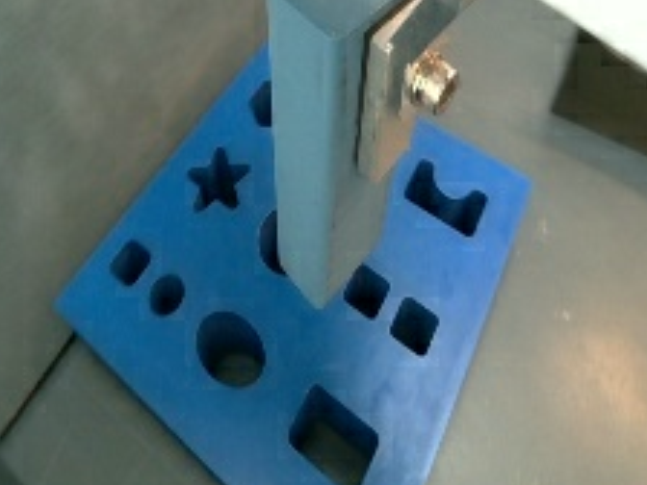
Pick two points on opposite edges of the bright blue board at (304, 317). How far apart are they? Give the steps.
Real span ~ 23.2 cm
Edge pixels: (113, 230), (458, 387)
Span in pixels = sqrt((458 - 113)**2 + (387 - 230)**2) = 379 px
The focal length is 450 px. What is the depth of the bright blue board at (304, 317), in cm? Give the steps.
Distance = focal length * real span / span in pixels = 450 * 23.2 / 379 = 27.5 cm
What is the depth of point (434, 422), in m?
0.242
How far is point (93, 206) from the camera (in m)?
0.337
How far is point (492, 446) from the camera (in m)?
0.283
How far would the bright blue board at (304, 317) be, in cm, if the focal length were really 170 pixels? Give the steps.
Distance = focal length * real span / span in pixels = 170 * 23.2 / 379 = 10.4 cm
